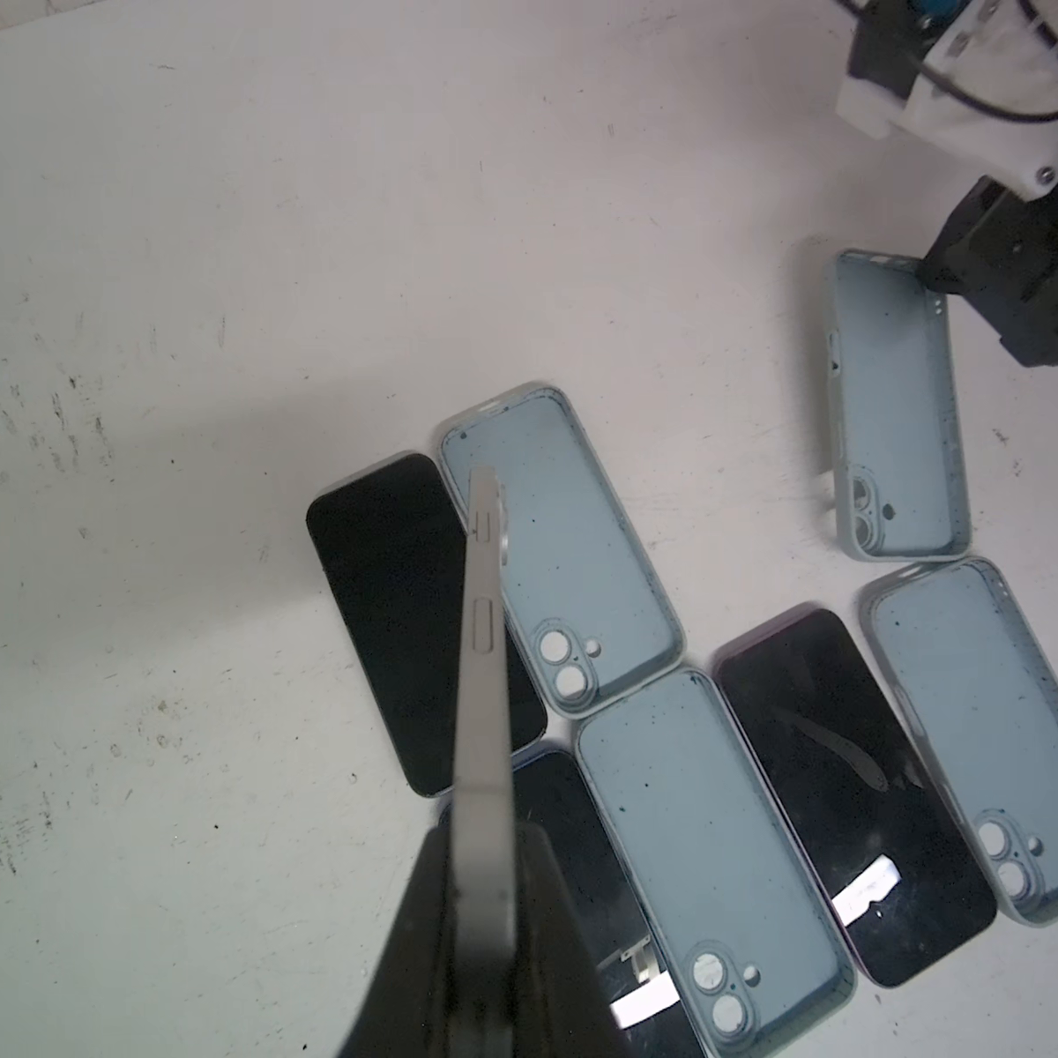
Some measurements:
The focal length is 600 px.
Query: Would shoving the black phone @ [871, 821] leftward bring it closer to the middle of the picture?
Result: yes
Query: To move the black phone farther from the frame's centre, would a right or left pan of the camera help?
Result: left
